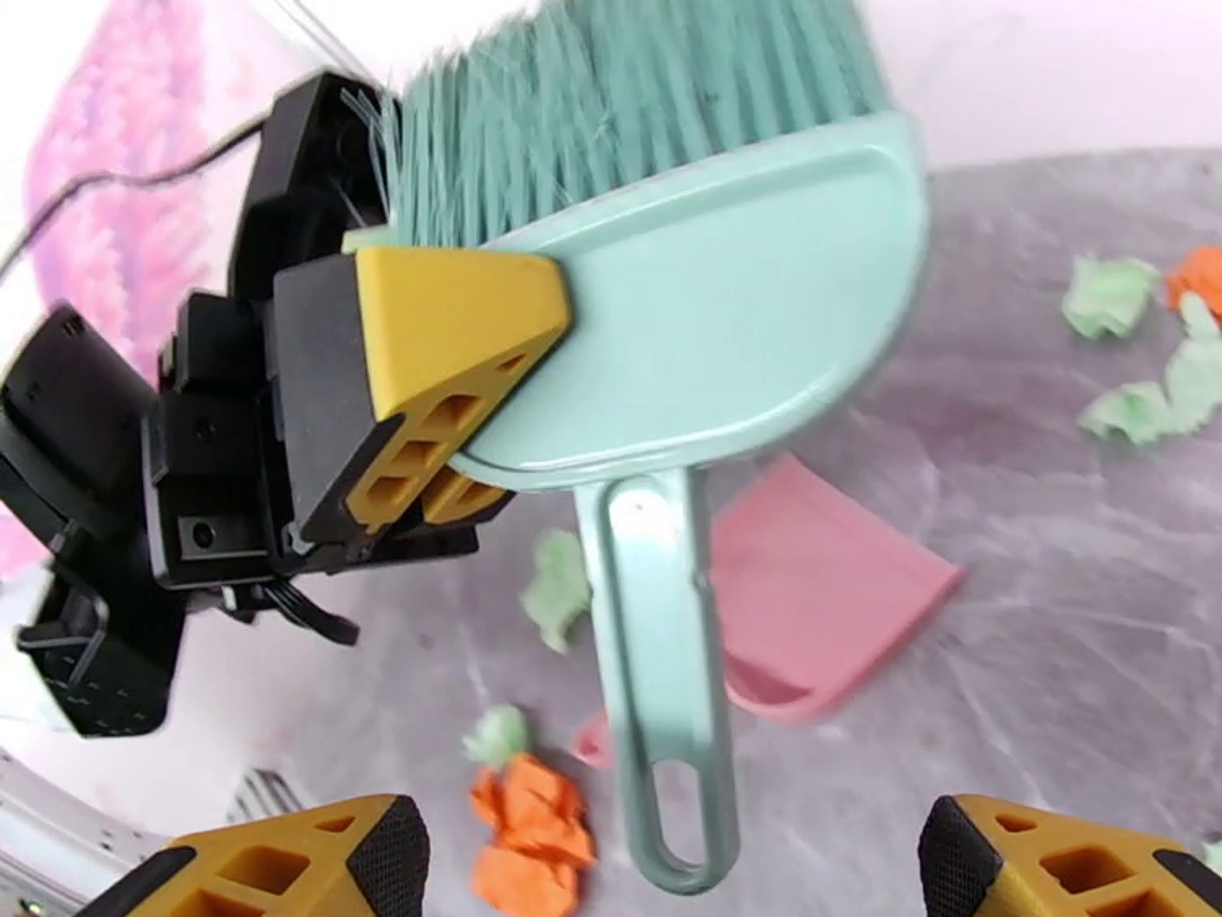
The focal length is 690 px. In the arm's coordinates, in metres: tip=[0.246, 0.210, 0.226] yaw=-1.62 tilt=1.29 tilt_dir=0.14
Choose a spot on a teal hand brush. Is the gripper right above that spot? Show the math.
Teal hand brush: at (710, 163)
Spot straight below the gripper: (961, 914)
Gap right in the image ~ 0.037 m (measured parallel to the ground, though from here the point appears left of the landing spot)
Gap up in the image ~ 0.092 m
Image right, in the arm's axes = (cos(yaw), sin(yaw)) = (cos(-1.62), sin(-1.62)) = (-0.049, -0.999)
Image up, in the arm's axes = (-sin(yaw), cos(yaw)) = (0.999, -0.049)
Move = gap right * image right + gap up * image up = 0.037 * (-0.049, -0.999) + 0.092 * (0.999, -0.049) = (0.090, -0.041) m
Goal = tip + move = (0.246, 0.210) + (0.090, -0.041) = (0.336, 0.169) m
Length of the move = sqrt(0.090**2 + (-0.041)**2) = 0.099 m
Lined up (within 0.02 m)? 0.099 >= 0.02, so no
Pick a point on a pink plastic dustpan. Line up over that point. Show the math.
Pink plastic dustpan: at (819, 589)
Spot straight below the gripper: (961, 914)
Gap right in the image ~ -0.044 m
Gap up in the image ~ 0.188 m
Image right, in the arm's axes = (cos(yaw), sin(yaw)) = (cos(-1.62), sin(-1.62)) = (-0.049, -0.999)
Image up, in the arm's axes = (-sin(yaw), cos(yaw)) = (0.999, -0.049)
Move = gap right * image right + gap up * image up = -0.044 * (-0.049, -0.999) + 0.188 * (0.999, -0.049) = (0.190, 0.035) m
Goal = tip + move = (0.246, 0.210) + (0.190, 0.035) = (0.436, 0.245) m
Length of the move = sqrt(0.190**2 + 0.035**2) = 0.193 m
Lined up before moving (within 0.02 m)? 0.193 >= 0.02, so no
